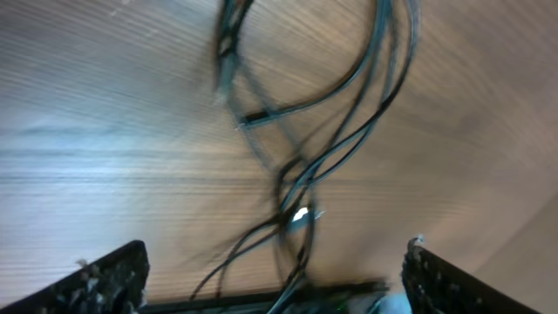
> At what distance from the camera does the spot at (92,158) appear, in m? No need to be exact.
about 0.20 m
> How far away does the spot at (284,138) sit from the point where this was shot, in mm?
about 253 mm
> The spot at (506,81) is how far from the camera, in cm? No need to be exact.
about 33 cm
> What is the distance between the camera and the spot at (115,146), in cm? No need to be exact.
about 20 cm
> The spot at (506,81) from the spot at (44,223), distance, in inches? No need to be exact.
about 19 in
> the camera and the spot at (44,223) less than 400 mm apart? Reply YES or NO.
YES
